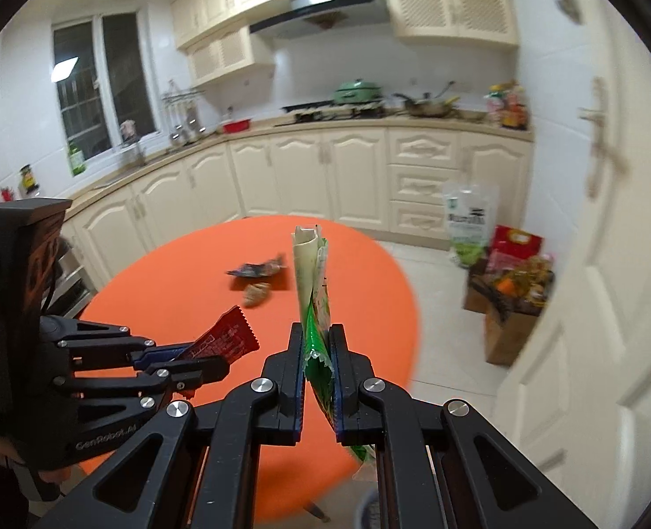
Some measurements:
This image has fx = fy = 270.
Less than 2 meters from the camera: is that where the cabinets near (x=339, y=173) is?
yep
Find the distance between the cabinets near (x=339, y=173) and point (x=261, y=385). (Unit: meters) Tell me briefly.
Approximately 1.66 meters.
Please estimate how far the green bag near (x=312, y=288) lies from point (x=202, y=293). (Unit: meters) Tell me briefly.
It's about 0.32 meters.
